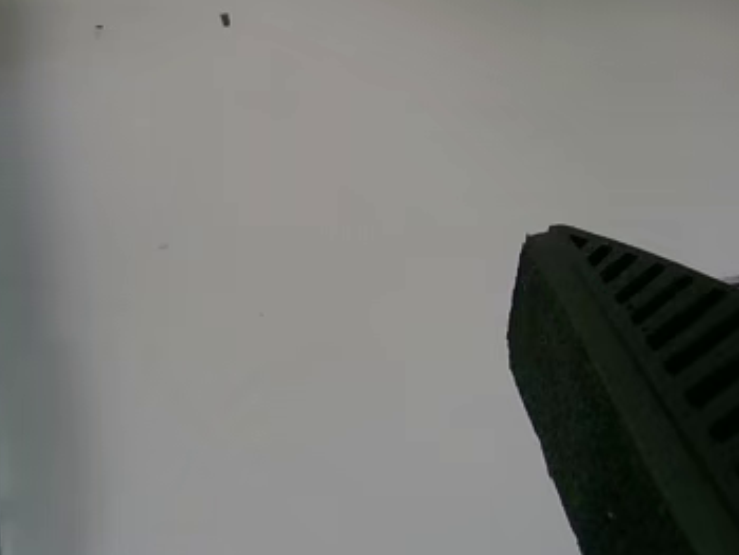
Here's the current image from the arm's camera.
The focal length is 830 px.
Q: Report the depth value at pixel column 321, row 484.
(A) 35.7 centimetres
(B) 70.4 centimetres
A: (A) 35.7 centimetres
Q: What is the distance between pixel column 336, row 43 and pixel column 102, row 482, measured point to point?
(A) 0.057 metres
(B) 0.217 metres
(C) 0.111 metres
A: (B) 0.217 metres
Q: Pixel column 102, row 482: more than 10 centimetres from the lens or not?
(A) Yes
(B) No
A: (A) Yes
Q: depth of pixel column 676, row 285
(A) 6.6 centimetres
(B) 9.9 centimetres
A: (B) 9.9 centimetres
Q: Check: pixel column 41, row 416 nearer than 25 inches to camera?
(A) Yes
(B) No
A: (A) Yes
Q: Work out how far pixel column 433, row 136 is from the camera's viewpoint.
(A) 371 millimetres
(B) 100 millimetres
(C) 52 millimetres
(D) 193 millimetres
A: (A) 371 millimetres
